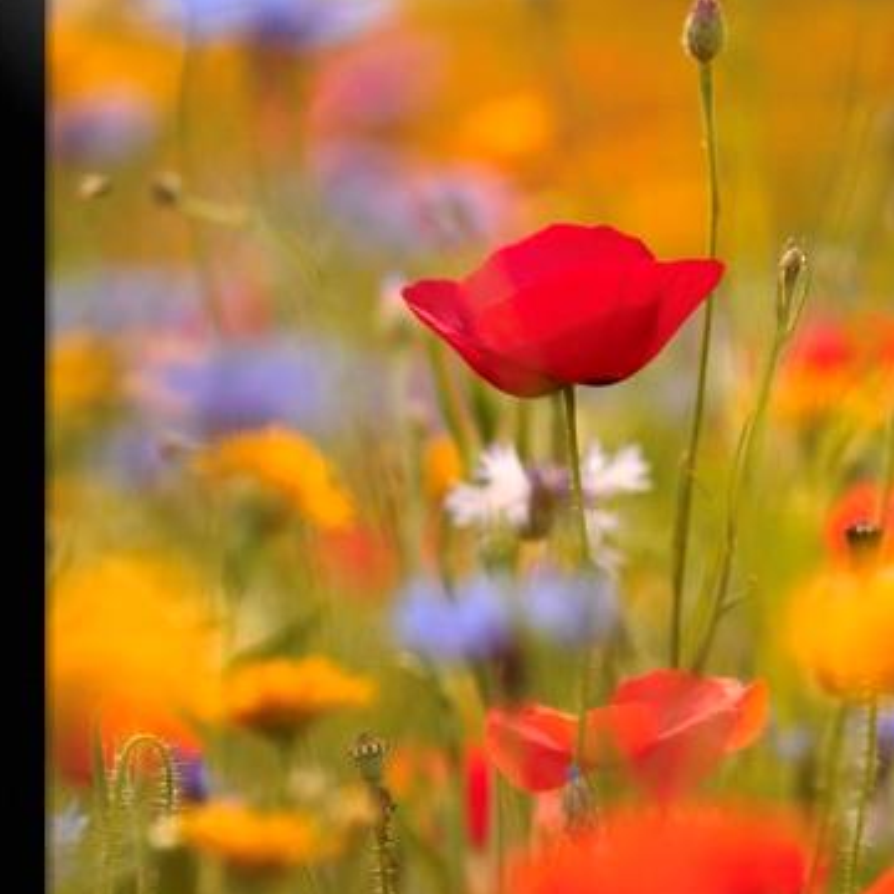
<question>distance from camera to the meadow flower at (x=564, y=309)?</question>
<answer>19.5 inches</answer>
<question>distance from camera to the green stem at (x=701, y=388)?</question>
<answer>20.8 inches</answer>
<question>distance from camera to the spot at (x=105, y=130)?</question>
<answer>21.1 inches</answer>
